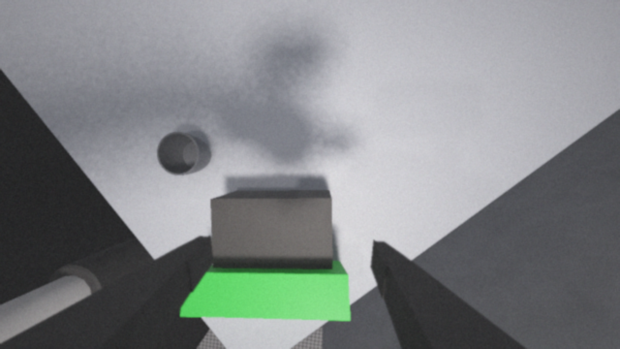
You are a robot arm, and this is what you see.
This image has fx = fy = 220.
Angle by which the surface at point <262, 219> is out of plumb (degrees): 90
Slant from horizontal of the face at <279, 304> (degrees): 18
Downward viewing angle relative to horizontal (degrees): 86
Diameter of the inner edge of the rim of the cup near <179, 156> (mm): 52
